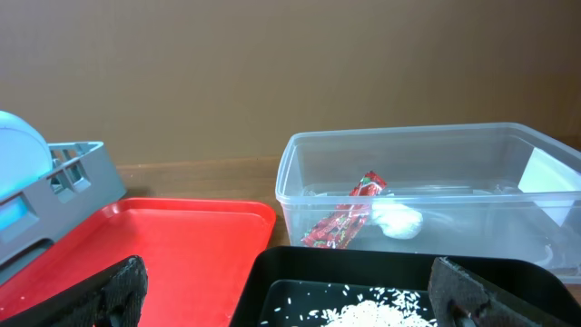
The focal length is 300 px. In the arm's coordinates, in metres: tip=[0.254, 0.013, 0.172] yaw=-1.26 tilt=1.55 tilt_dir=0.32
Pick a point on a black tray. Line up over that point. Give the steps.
Black tray: at (291, 268)
Going straight down, the gripper lands: below the picture
Offset right in the picture ~ -0.013 m
Offset up in the picture ~ 0.168 m
Picture right, in the arm's axes = (cos(yaw), sin(yaw)) = (cos(-1.26), sin(-1.26)) = (0.306, -0.952)
Picture up, in the arm's axes = (-sin(yaw), cos(yaw)) = (0.952, 0.306)
Move = offset right * picture right + offset up * picture up = -0.013 * (0.306, -0.952) + 0.168 * (0.952, 0.306) = (0.156, 0.064) m
Goal = tip + move = (0.254, 0.013) + (0.156, 0.064) = (0.410, 0.077) m
Distance to move = sqrt(0.156**2 + 0.064**2) = 0.169 m
Already lined up (within 0.02 m)? 0.169 >= 0.02, so no
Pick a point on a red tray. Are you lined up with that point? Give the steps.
Red tray: at (198, 239)
Going straight down, the gripper lands: below the picture
Offset right in the picture ~ -0.143 m
Offset up in the picture ~ 0.245 m
Picture right, in the arm's axes = (cos(yaw), sin(yaw)) = (cos(-1.26), sin(-1.26)) = (0.306, -0.952)
Picture up, in the arm's axes = (-sin(yaw), cos(yaw)) = (0.952, 0.306)
Move = offset right * picture right + offset up * picture up = -0.143 * (0.306, -0.952) + 0.245 * (0.952, 0.306) = (0.189, 0.211) m
Goal = tip + move = (0.254, 0.013) + (0.189, 0.211) = (0.443, 0.224) m
Distance to move = sqrt(0.189**2 + 0.211**2) = 0.283 m
Lined up (within 0.02 m)? 0.283 >= 0.02, so no
